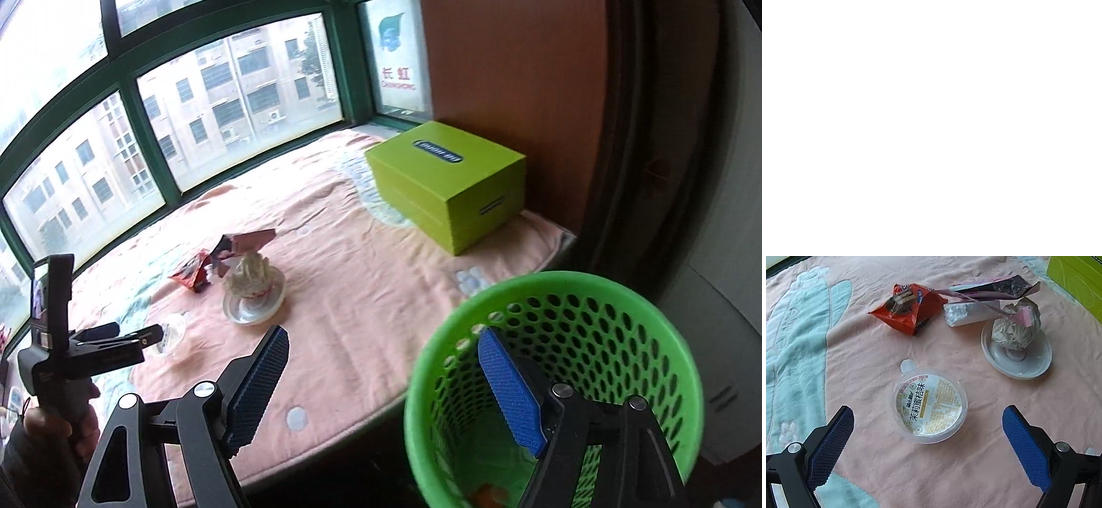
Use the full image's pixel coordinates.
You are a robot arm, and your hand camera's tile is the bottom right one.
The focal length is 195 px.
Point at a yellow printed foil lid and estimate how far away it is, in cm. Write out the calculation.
Location: (928, 404)
Opposite edges: (917, 368), (942, 441)
Apparent span = √((942 - 917)² + (441 - 368)²) = 77 px
True span ≈ 6.8 cm
Depth = focal length × true span / apparent span = 195 × 6.8 / 77 = 17.2 cm
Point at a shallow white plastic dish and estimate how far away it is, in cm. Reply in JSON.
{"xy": [1029, 363], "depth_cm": 21.8}
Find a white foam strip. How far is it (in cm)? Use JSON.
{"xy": [970, 313], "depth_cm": 21.3}
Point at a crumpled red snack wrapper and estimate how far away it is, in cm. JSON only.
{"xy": [910, 307], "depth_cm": 24.4}
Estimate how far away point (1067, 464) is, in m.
0.054
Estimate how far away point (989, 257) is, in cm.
37.6
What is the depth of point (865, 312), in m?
0.278
